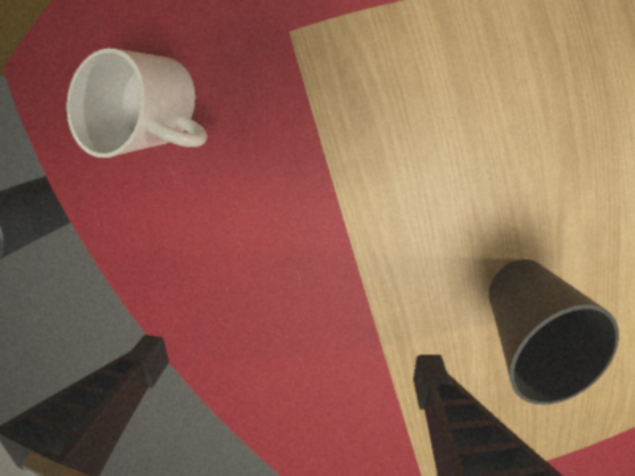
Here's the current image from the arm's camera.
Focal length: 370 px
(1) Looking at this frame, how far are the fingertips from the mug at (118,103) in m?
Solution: 0.295
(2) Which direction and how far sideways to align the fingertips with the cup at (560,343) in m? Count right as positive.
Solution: 0.201
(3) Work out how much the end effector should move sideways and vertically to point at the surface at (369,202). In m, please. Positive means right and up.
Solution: 0.037, 0.009
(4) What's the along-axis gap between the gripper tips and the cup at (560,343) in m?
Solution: 0.133
